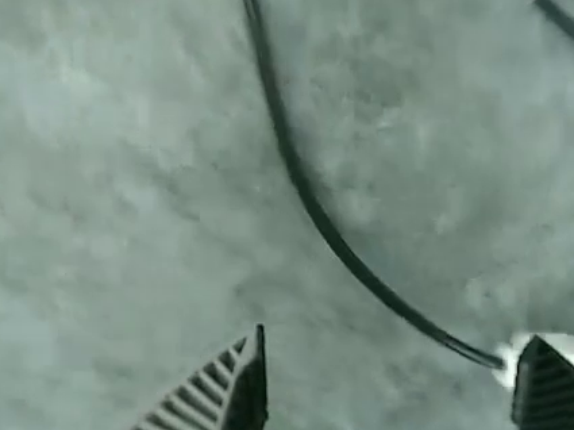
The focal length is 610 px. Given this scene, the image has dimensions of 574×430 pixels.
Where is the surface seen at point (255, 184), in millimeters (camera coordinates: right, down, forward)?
(-7, -7, 146)

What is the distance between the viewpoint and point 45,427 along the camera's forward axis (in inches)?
5.81

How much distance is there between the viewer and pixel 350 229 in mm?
148

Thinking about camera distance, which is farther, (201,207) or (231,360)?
(201,207)

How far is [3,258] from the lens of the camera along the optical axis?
144 millimetres

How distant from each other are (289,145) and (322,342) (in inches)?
1.91

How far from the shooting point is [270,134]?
0.478 ft

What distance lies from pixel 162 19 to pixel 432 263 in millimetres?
85

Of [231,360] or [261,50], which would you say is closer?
[231,360]

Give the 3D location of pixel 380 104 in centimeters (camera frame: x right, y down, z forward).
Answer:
(2.2, -2.6, 14.6)

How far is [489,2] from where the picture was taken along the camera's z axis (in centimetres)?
14.5

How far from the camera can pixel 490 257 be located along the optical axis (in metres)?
0.15

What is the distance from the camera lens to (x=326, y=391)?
15.0 centimetres

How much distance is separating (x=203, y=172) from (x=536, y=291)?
0.287ft

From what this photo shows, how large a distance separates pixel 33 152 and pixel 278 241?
5.9 cm

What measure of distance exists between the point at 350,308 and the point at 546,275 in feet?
0.17

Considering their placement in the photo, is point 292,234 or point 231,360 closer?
point 231,360

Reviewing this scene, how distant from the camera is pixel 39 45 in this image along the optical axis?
142 millimetres

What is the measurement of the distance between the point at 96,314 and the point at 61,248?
0.02 meters

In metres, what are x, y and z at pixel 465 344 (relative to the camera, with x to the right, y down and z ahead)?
(0.045, 0.032, 0.152)

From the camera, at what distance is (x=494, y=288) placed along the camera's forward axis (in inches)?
5.94
